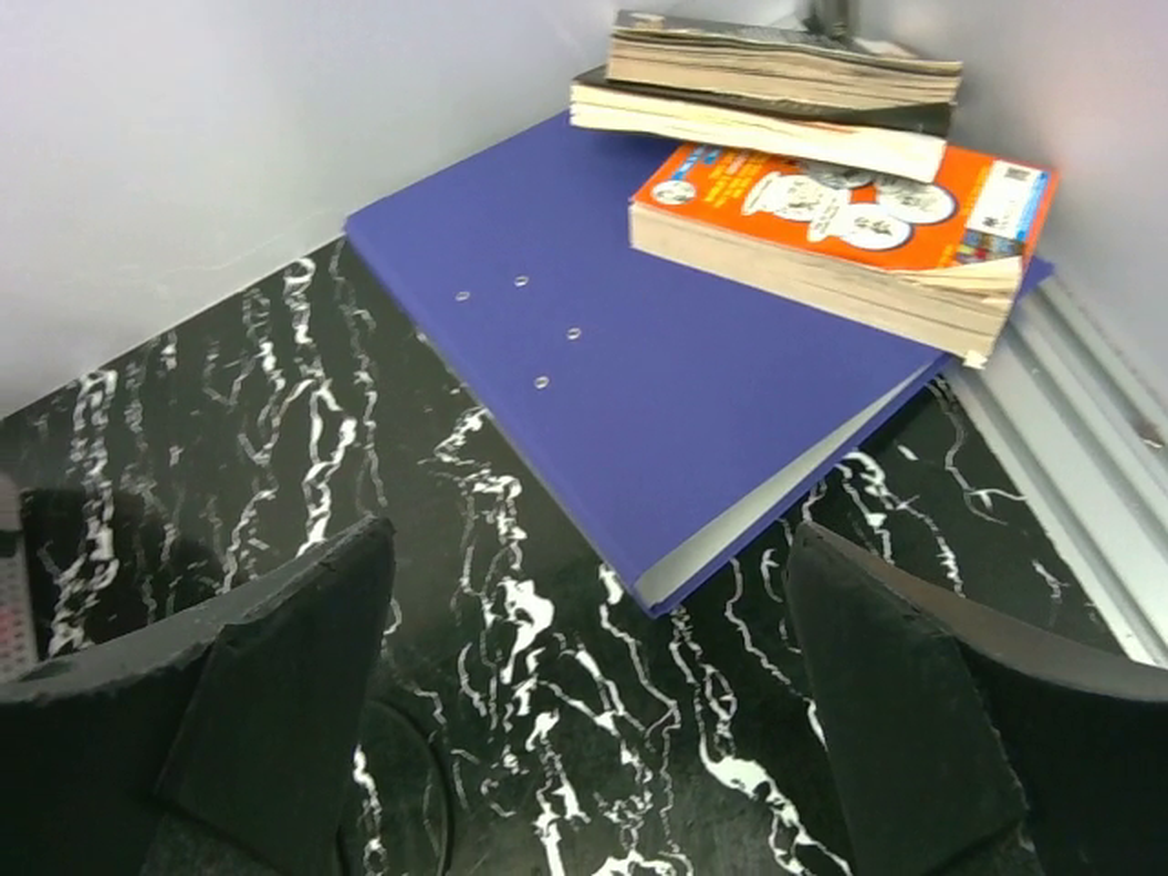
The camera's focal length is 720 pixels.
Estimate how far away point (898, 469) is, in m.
0.368
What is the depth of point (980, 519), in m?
0.346
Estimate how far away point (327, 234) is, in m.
0.582
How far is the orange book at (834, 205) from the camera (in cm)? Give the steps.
Actual size ≈ 19.4 cm
Edge pixels: (678, 151), (1023, 271)
Size in pixels = √((1023 - 678)² + (271 - 151)²) = 365 px
Depth = focal length · actual size / size in pixels = 720 · 19.4 / 365 = 38.3 cm
